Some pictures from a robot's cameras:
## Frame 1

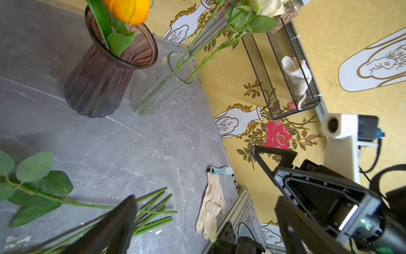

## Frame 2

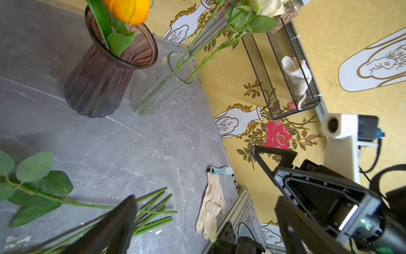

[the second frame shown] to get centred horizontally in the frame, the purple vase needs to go right.
